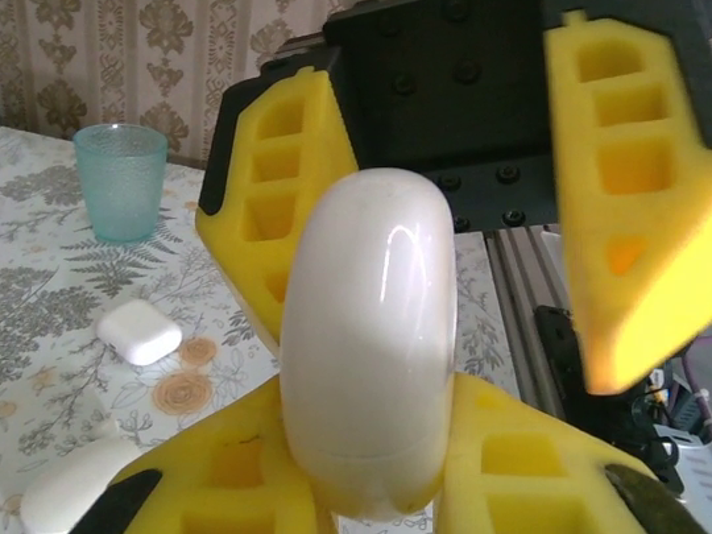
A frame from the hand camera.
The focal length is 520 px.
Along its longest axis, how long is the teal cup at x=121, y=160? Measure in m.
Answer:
Approximately 0.113 metres.
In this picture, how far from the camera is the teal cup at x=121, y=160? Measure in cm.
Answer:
Somewhere near 43.3 centimetres.
